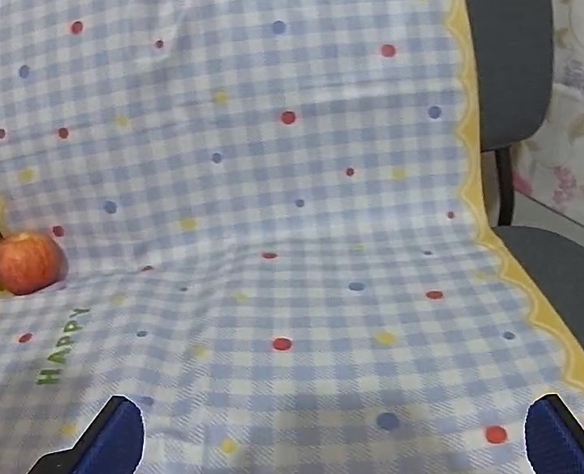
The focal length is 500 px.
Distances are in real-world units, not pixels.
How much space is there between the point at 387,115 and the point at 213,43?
203mm

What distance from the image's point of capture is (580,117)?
574mm

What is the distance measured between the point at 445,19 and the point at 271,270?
0.331m

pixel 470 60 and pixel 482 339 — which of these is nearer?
pixel 482 339

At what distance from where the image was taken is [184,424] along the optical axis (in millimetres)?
318

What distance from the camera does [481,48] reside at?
50.1cm

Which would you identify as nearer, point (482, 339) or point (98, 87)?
point (482, 339)

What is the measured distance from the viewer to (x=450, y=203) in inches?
21.97

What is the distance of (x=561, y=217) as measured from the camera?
0.653 meters

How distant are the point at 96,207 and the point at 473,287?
41.3 centimetres

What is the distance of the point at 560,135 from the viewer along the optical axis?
2.018 feet

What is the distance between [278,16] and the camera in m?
0.495

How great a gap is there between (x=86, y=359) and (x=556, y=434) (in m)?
0.388

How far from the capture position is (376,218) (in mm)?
563

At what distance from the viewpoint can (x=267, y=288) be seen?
46.3cm

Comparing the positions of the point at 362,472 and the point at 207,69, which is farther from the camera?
the point at 207,69

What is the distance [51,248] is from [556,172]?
2.217 feet

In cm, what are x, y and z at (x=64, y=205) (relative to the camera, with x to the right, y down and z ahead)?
(-26.6, -3.9, 53.9)

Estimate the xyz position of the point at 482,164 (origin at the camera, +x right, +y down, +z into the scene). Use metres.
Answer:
(0.237, -0.093, 0.588)

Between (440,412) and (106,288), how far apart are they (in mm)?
354

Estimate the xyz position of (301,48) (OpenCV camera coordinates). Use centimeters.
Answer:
(0.8, -20.0, 50.4)

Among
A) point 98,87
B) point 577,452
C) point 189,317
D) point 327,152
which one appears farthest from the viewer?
point 327,152

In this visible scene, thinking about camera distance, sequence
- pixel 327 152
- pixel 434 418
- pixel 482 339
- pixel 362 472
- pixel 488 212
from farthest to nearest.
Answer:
pixel 488 212
pixel 327 152
pixel 482 339
pixel 434 418
pixel 362 472
